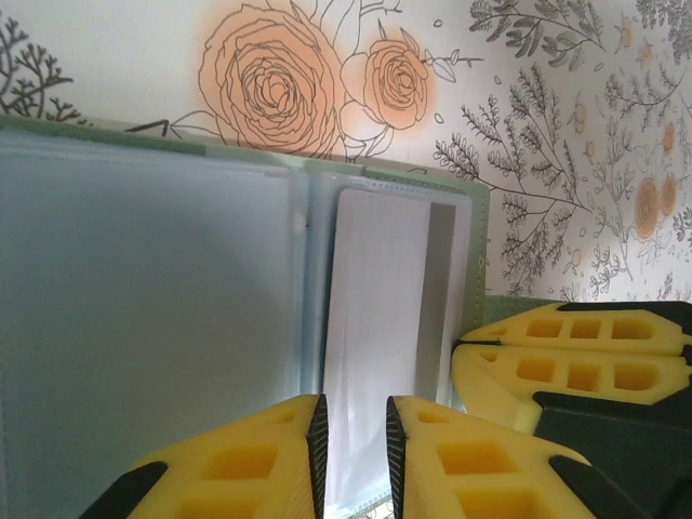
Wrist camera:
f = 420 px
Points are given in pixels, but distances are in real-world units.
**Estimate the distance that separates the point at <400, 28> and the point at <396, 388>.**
approx. 11 centimeters

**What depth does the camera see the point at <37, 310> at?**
approx. 7 centimeters

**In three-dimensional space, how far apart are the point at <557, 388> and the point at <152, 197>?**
approx. 11 centimeters

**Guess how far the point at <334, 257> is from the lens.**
approx. 11 centimeters

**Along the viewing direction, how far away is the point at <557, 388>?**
approx. 11 centimeters

